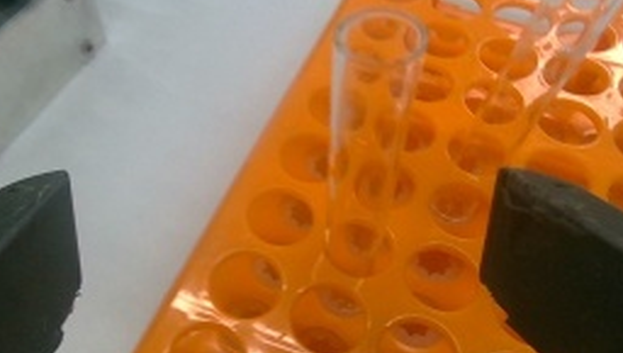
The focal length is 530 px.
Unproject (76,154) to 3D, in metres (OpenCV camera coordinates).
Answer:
(-0.099, -0.009, 0.212)

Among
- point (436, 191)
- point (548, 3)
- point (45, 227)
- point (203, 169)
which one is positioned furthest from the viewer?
point (203, 169)

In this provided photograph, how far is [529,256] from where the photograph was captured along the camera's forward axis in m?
0.090

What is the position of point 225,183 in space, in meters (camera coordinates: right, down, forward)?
(-0.035, 0.003, 0.207)

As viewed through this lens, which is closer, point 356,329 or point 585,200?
point 585,200

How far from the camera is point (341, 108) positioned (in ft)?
0.331

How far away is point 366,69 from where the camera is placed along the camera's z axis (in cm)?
9.0

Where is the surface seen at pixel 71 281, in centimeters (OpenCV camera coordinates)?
(-4.3, 1.9, 8.9)

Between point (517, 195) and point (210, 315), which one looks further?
point (210, 315)

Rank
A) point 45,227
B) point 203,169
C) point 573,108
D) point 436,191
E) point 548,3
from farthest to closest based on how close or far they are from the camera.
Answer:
point 203,169 → point 573,108 → point 436,191 → point 548,3 → point 45,227

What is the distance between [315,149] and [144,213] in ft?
0.256

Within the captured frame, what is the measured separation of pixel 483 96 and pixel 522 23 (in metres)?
0.041

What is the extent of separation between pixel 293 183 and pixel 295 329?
0.137ft

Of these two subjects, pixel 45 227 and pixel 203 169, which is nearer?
pixel 45 227

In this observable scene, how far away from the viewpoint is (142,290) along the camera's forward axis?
17.8 centimetres

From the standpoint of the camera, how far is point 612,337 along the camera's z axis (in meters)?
0.075

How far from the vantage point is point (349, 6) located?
0.200 metres

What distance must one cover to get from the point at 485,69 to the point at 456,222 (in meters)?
0.061

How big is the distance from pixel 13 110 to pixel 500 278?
0.198m

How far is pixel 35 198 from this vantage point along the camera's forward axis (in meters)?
0.081

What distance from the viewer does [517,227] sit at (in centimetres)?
9.2

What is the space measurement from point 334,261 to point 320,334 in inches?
0.75

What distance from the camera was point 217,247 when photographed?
0.449 feet
